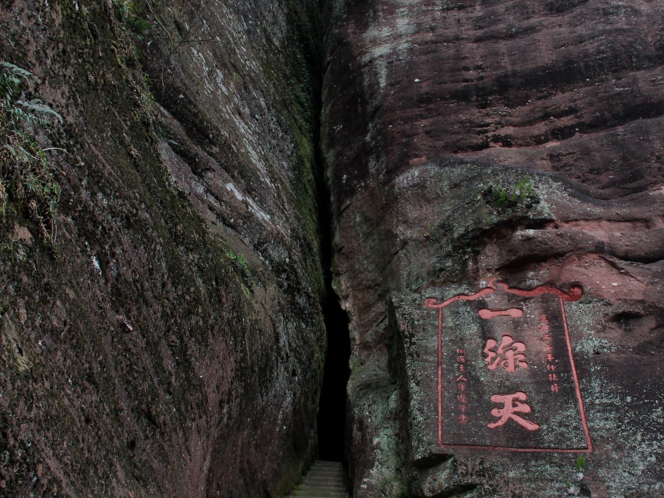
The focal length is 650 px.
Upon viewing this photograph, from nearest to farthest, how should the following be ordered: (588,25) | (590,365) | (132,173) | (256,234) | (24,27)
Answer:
(24,27), (132,173), (590,365), (256,234), (588,25)

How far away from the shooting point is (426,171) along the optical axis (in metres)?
7.77

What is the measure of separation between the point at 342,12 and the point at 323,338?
519 centimetres

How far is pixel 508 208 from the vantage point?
684cm

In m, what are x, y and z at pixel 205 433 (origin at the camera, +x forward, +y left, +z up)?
(4.68, 0.88, -1.29)

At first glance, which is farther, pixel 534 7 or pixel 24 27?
pixel 534 7

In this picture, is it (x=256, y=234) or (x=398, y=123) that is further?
(x=398, y=123)

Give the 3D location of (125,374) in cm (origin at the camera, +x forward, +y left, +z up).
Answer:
(379, 114, -71)

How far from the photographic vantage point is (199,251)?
4941 millimetres

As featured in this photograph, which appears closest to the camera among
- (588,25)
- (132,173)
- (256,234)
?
(132,173)

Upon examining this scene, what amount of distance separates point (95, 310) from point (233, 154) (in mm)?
3694

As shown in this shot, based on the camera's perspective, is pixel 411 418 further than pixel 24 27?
Yes

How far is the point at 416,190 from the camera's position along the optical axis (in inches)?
304

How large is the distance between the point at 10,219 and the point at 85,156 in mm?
814

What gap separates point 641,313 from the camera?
231 inches

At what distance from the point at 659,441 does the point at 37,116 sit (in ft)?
16.2

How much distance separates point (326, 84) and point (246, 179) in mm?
3248

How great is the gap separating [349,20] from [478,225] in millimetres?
4546

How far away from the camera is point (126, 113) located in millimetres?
4479

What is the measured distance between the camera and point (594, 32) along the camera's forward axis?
325 inches

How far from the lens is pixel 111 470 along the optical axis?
3414 mm

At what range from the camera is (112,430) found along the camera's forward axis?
3530 millimetres

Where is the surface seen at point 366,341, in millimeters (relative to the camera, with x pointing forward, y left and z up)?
(7465, -407, -1060)
